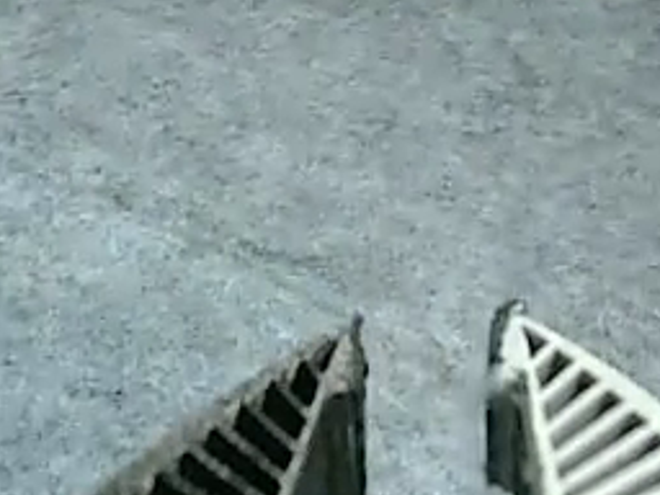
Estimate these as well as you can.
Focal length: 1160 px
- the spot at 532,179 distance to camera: 278 millimetres.
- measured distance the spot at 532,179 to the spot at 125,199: 96 millimetres.
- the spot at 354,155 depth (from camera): 283 millimetres.
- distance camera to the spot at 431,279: 259 millimetres.
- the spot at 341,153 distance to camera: 283 millimetres.
